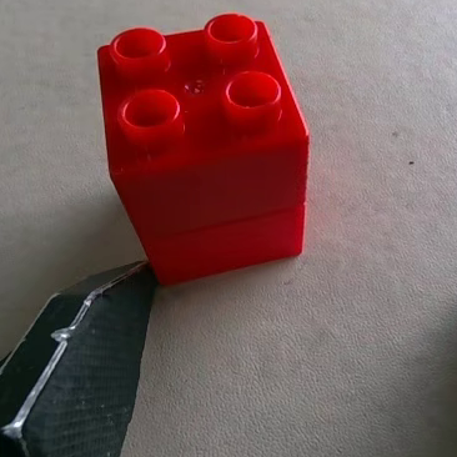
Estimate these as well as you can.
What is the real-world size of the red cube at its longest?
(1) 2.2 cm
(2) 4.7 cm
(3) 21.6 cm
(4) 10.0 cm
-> (2) 4.7 cm
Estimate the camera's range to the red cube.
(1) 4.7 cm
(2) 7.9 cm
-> (2) 7.9 cm
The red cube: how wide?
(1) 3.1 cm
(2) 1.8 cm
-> (1) 3.1 cm
